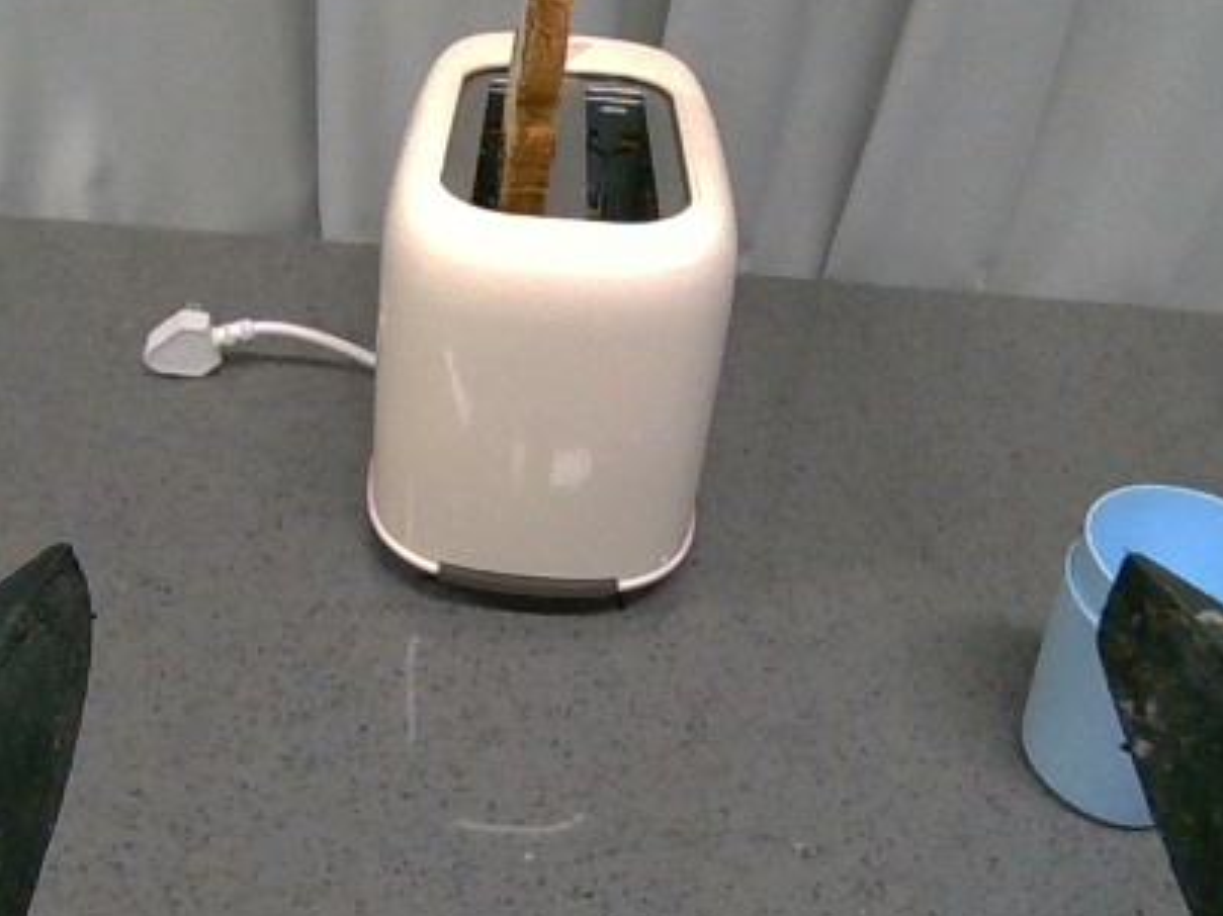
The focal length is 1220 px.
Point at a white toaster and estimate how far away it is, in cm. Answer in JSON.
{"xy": [547, 344], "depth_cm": 41.4}
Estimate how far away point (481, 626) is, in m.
0.48
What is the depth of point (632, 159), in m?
0.53
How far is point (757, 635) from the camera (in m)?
0.48
